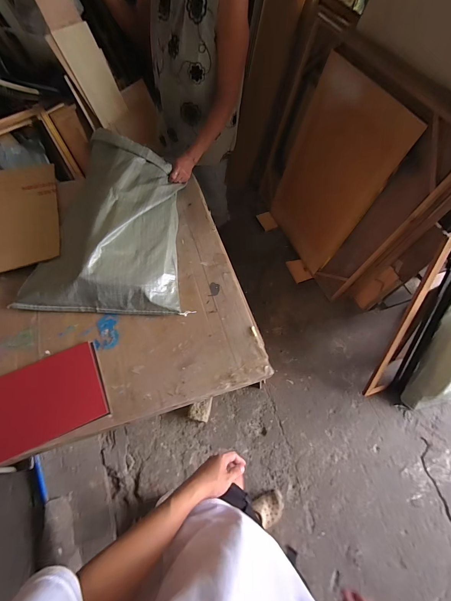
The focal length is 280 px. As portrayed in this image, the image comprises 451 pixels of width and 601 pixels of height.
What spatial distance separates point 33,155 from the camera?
1.485 metres

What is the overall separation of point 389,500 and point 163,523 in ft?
4.287

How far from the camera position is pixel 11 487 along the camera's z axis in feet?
3.977

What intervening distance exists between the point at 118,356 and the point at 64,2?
5.675 feet

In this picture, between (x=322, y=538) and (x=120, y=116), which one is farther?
(x=120, y=116)

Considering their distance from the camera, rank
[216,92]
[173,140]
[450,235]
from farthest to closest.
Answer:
[173,140], [216,92], [450,235]

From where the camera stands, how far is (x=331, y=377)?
1.500 metres

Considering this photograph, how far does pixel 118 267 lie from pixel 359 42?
138.0 cm

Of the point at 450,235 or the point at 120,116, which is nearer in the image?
the point at 450,235

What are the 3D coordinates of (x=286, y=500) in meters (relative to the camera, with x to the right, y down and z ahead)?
(0.274, 0.891, 1.239)

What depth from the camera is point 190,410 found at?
4.408 ft

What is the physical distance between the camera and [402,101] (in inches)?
42.47

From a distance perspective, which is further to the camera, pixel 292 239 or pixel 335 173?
pixel 292 239

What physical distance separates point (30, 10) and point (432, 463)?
2.980 meters

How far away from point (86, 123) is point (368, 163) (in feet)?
4.929

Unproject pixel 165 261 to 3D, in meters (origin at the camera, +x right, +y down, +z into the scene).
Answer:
(-0.178, -0.116, 0.819)

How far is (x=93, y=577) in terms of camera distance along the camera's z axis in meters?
0.341

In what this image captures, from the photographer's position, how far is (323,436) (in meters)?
1.364

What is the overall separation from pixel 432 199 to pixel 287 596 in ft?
4.108

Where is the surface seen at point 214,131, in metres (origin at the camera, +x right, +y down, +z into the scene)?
(-0.042, -0.625, 1.031)

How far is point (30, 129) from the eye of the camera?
1438 millimetres

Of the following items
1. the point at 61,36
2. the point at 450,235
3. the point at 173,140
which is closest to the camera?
the point at 450,235

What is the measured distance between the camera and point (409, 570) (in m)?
1.151
